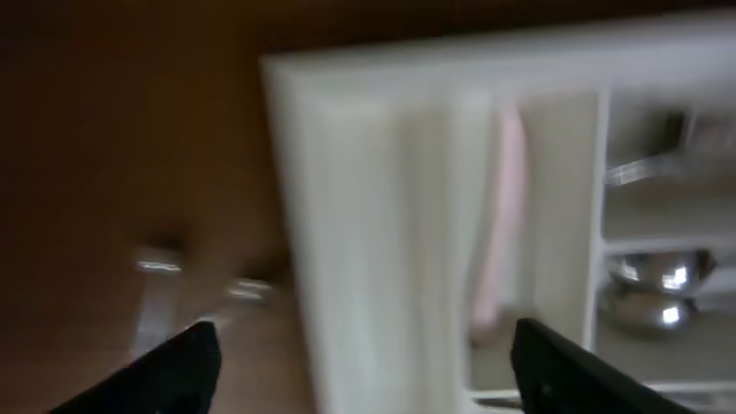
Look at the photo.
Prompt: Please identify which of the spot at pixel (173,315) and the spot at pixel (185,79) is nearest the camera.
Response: The spot at pixel (185,79)

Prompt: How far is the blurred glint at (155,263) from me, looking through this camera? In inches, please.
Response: About 11.3 inches

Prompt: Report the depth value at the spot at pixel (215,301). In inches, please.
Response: About 11.6 inches

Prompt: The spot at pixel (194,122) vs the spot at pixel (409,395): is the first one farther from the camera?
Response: No

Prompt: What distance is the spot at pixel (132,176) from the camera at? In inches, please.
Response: About 10.7 inches

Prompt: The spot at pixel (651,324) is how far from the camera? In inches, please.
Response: About 11.1 inches

